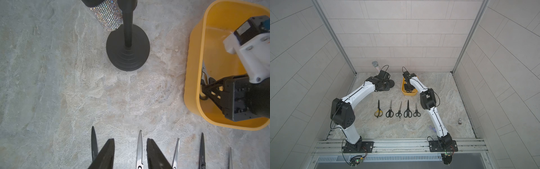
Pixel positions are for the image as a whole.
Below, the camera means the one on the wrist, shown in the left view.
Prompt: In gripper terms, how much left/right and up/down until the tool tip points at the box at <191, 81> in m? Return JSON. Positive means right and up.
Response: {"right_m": 0.129, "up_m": 0.004}

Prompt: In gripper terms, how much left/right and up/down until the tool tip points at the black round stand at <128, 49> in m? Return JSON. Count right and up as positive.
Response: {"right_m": -0.011, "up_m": 0.060}

